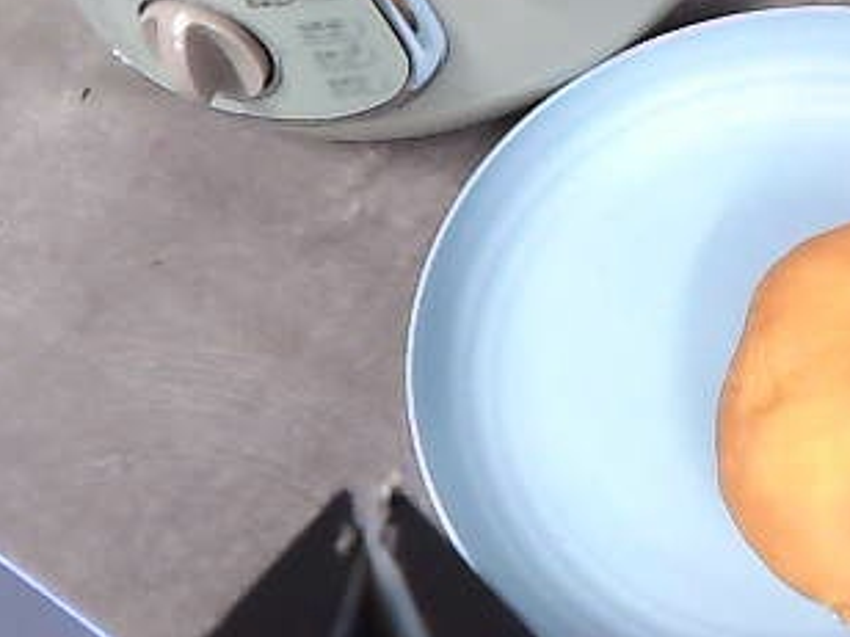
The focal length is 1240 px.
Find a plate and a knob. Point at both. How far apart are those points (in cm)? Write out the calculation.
Plate: pixel (608, 244), depth: about 37.1 cm
Knob: pixel (211, 59), depth: about 34.3 cm
Gap across the image: about 12.6 cm
Depth gap = 37.1 - 34.3 = 2.8 cm
Straight-line distance = sqrt(gap across the image^2 + depth gap^2) = sqrt(12.6^2 + 2.8^2) = 12.9 cm
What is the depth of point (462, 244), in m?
0.371
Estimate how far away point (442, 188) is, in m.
0.404
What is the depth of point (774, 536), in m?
0.287
